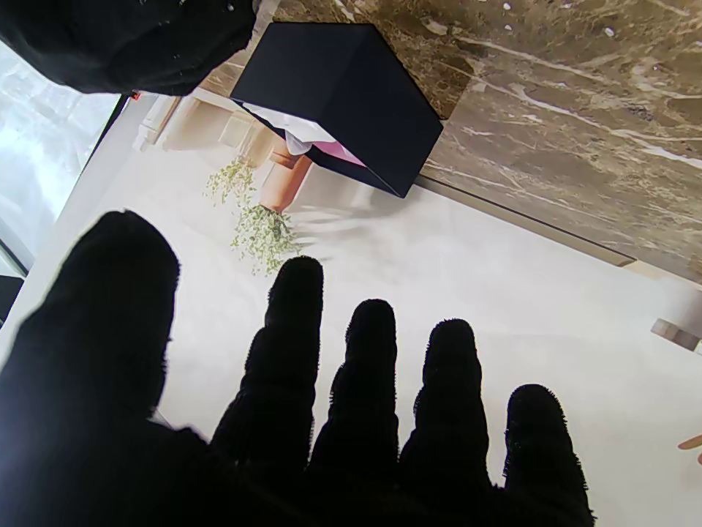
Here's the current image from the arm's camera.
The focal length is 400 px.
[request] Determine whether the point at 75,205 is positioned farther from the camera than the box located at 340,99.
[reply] yep
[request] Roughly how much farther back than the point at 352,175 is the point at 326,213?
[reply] about 31.5 centimeters
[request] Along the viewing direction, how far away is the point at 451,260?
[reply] about 62.8 centimeters
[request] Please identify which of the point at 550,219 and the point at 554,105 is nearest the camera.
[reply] the point at 554,105
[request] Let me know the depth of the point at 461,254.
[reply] about 62.4 centimeters
